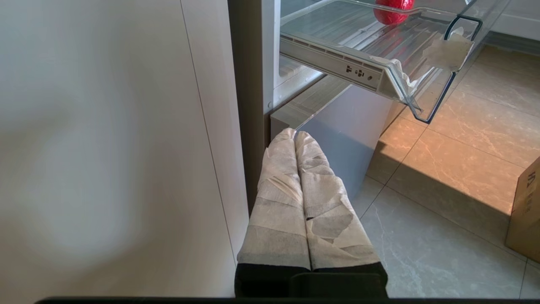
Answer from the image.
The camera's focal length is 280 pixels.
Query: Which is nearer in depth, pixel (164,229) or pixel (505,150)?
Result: Pixel (164,229).
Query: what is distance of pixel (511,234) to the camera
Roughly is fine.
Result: 110 centimetres.
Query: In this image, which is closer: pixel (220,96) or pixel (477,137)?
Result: Pixel (220,96).
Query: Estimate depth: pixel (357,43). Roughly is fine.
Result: 57 centimetres.
